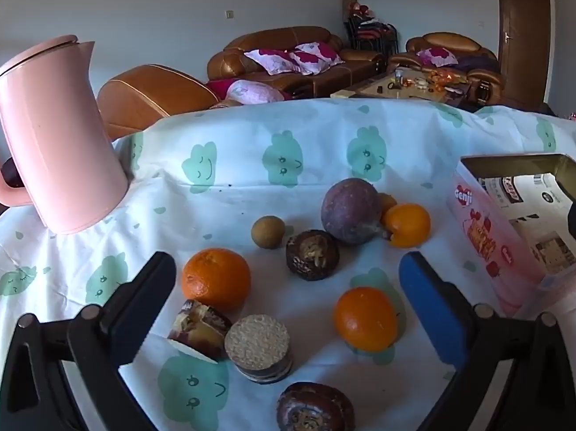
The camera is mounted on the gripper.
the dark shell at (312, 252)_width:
4 centimetres
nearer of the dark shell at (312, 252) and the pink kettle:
The dark shell
